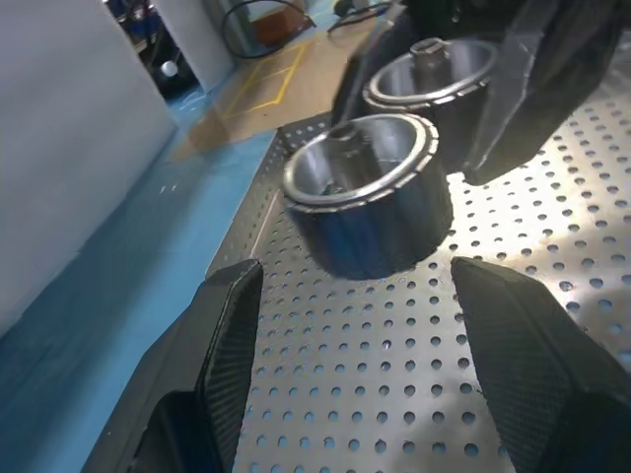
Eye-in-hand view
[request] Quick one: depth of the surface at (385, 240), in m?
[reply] Approximately 0.087 m
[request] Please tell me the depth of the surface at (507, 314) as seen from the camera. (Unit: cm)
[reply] Approximately 7.8 cm
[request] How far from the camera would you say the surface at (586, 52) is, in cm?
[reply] Approximately 8.9 cm
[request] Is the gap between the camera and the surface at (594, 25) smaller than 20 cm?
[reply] Yes
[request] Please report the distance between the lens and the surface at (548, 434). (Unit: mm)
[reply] Approximately 64 mm
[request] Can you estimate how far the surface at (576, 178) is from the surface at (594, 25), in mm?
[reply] Approximately 210 mm
